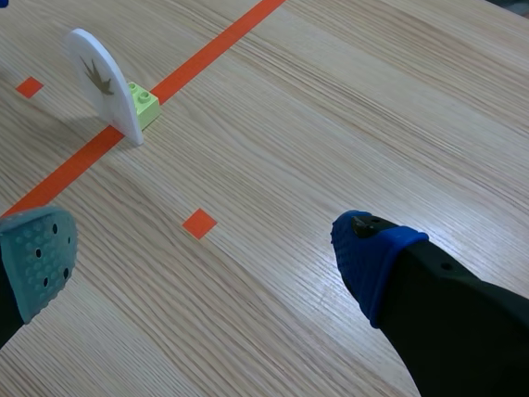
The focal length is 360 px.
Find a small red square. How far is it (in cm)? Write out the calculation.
Position in the image: (200, 223)
Edge pixels: (190, 233), (208, 215)
Apparent size = √((208 − 190)² + (233 − 215)²) = 25 px
True size ≈ 2.0 cm
Depth = focal length × true size ÷ apparent size = 360 × 2.0 ÷ 25 = 28.8 cm
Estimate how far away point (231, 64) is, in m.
0.359
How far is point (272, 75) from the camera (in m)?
0.352
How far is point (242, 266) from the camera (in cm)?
27.3
